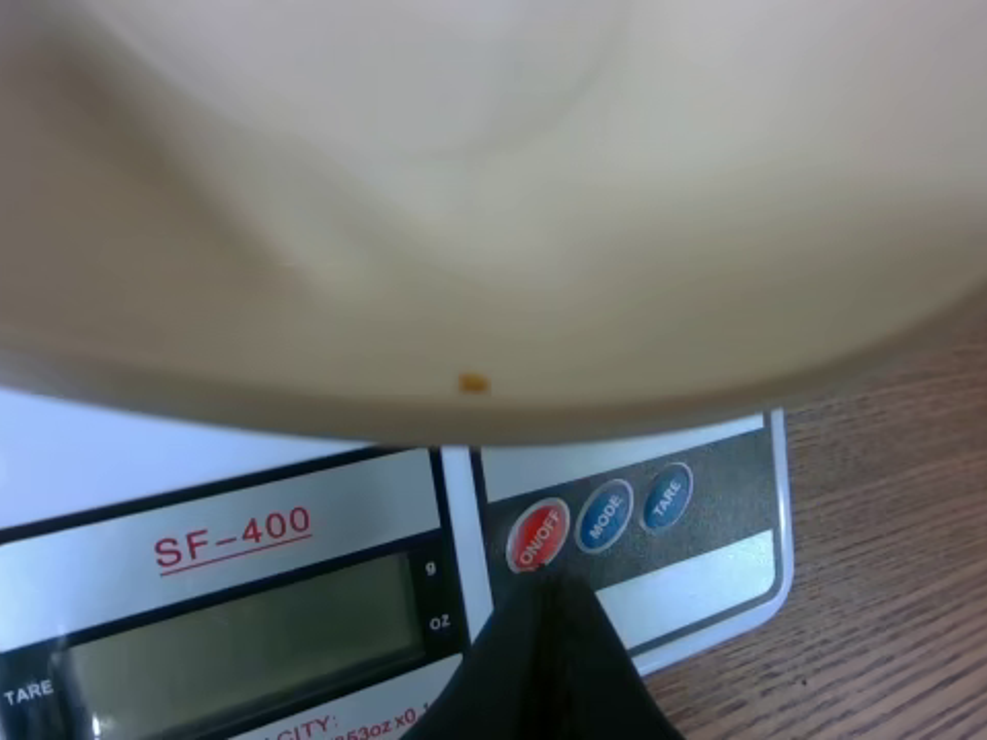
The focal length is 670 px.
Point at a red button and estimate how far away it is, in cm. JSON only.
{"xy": [537, 537], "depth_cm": 12.6}
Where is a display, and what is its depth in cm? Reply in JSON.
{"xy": [161, 677], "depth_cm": 10.1}
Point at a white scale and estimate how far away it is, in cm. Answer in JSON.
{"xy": [194, 582], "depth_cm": 10.1}
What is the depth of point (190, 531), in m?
0.100
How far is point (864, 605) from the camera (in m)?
0.183
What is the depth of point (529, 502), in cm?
12.4
